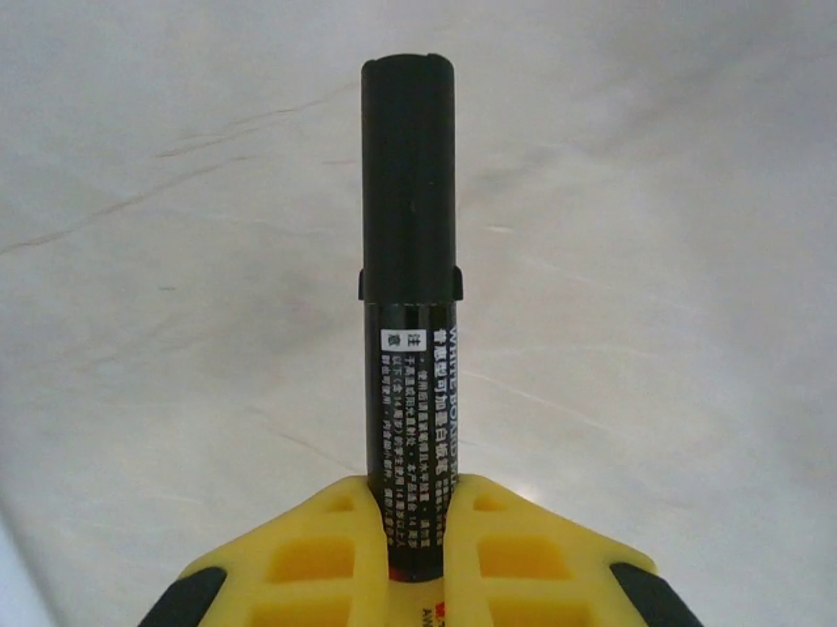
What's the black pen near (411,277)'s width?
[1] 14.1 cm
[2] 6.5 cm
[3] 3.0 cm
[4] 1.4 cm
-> [4] 1.4 cm
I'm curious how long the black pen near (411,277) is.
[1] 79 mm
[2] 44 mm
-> [1] 79 mm
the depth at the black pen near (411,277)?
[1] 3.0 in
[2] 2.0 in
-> [1] 3.0 in
